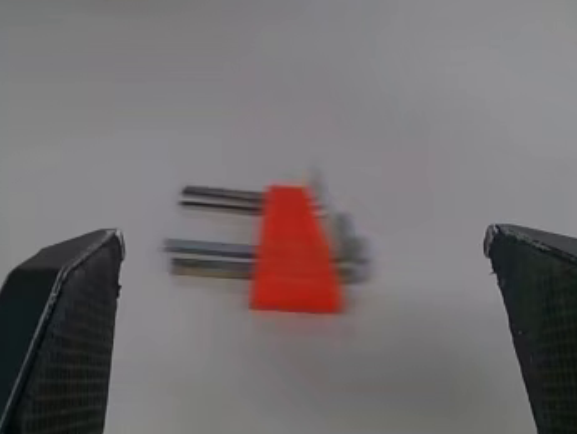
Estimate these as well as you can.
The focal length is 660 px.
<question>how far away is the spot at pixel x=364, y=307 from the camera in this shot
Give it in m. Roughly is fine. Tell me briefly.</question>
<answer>From the lens, the spot at pixel x=364, y=307 is about 0.22 meters away.</answer>
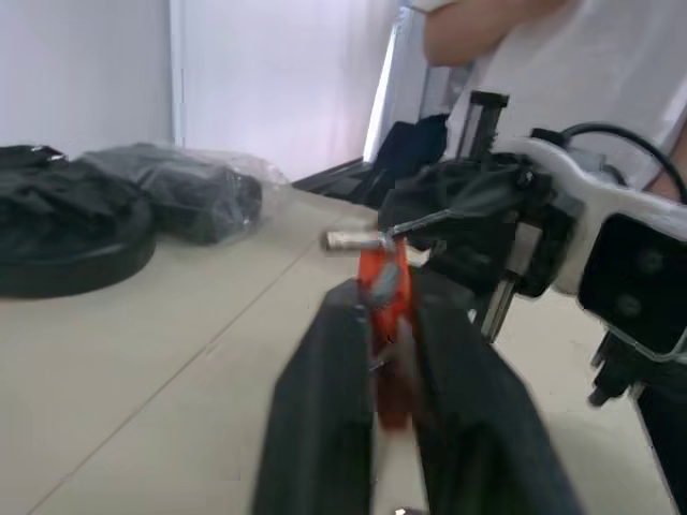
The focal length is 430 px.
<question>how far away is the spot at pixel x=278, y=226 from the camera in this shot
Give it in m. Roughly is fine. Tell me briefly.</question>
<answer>From the lens, the spot at pixel x=278, y=226 is about 0.64 meters away.</answer>
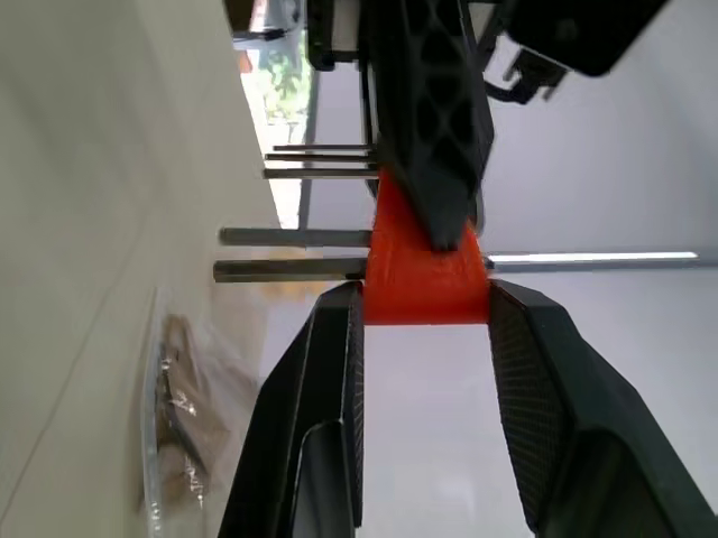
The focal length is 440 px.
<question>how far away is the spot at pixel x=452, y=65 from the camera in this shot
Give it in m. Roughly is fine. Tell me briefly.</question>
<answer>From the lens, the spot at pixel x=452, y=65 is about 0.09 meters away.</answer>
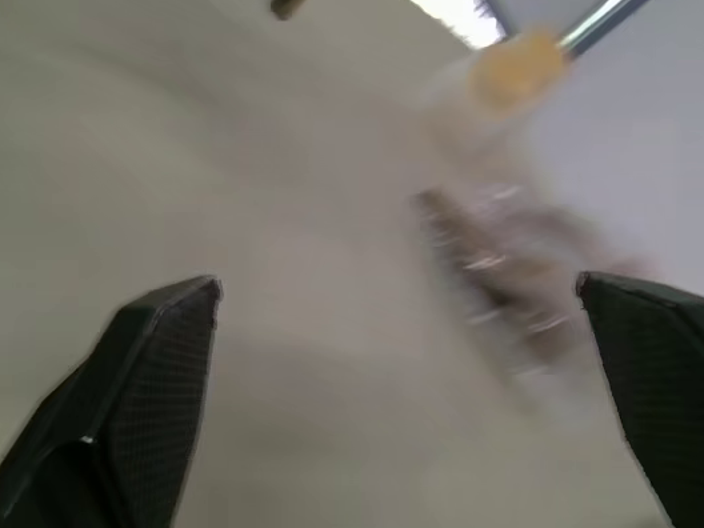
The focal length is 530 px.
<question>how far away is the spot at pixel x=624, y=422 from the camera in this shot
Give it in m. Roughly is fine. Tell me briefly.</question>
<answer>From the lens, the spot at pixel x=624, y=422 is about 0.09 meters away.</answer>
